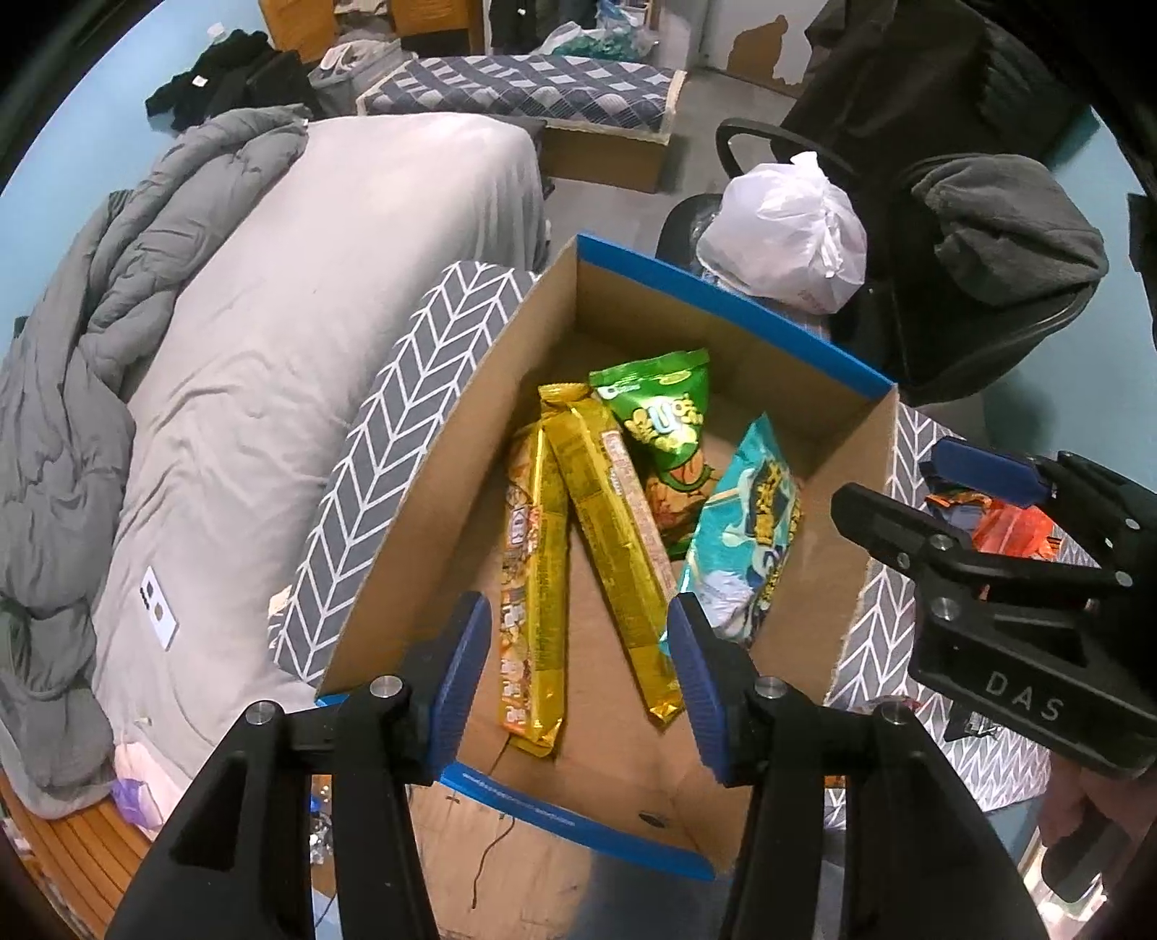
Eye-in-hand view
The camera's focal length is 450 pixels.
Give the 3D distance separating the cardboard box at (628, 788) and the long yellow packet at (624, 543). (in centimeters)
16.8
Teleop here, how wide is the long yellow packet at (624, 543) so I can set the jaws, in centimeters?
4.1
